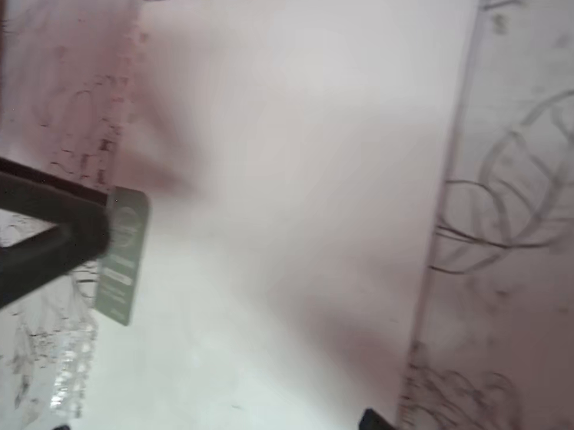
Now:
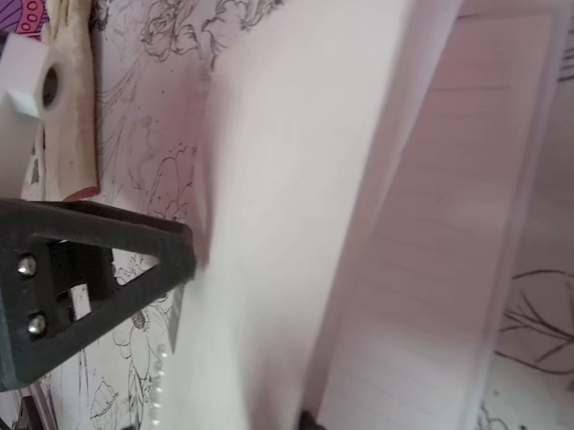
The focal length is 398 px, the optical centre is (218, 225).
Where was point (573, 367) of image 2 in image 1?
[471, 266]
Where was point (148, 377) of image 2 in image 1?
[41, 333]
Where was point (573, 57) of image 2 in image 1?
out of view
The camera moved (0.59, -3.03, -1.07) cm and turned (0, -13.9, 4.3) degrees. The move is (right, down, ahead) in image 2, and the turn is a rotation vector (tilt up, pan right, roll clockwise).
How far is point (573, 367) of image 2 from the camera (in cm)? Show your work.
Same point in image 1: (471, 266)
Lens distortion: small, but non-square pixels can throw off triangulation
Depth by eye: about 10.4 cm
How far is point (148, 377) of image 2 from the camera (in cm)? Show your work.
Same point in image 1: (41, 333)
Lens distortion: small, but non-square pixels can throw off triangulation
Depth by eye: about 27.0 cm
